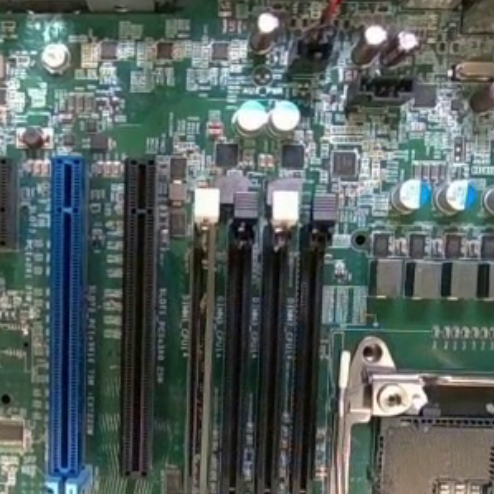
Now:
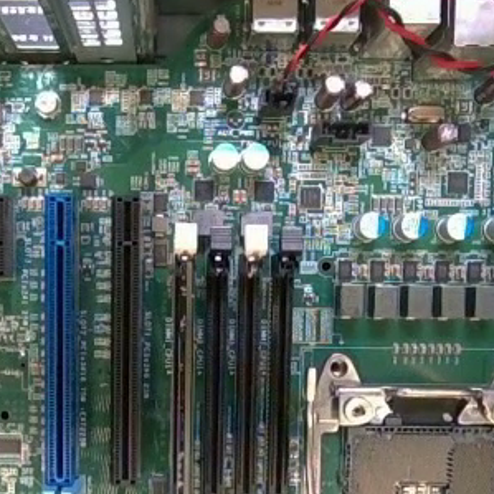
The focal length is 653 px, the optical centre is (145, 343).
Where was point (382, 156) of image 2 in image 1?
[425, 118]
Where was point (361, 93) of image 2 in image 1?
[404, 45]
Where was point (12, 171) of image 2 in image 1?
[16, 131]
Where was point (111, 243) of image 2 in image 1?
[124, 212]
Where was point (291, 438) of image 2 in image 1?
[318, 429]
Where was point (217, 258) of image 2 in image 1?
[240, 229]
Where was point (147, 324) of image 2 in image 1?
[162, 302]
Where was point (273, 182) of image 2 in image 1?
[303, 146]
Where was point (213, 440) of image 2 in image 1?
[233, 429]
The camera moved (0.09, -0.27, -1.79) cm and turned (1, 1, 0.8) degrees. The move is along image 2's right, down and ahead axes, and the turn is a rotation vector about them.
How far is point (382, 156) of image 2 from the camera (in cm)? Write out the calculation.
Match in image 1: (425, 118)
Lens distortion: small
Corrected for the turn = (425, 118) rotated by (-1, -1, -0.8) degrees = (407, 128)
Shift in y = 128 − 156 = -28 px
Pixels from centre = 128 − 343 = -215 px
Depth = (focal length × move down − pixels from centre × move ahead) / shift = (653 × (-0.27) − (-215) × (-1.79)) / (-28) = (-176.31 − 384.85) / (-28) = -561.16 / (-28) = 20.0 cm
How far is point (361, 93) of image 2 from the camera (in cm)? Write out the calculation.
Match in image 1: (404, 45)
Lens distortion: small
Corrected for the turn = (404, 45) rotated by (-1, -1, -0.8) degrees = (385, 57)
Shift in y = 57 − 93 = -36 px
Pixels from centre = 57 − 343 = -286 px
Depth = (focal length × move down − pixels from centre × move ahead) / shift = (653 × (-0.27) − (-286) × (-1.79)) / (-36) = (-176.31 − 511.94) / (-36) = -688.25 / (-36) = 19.1 cm
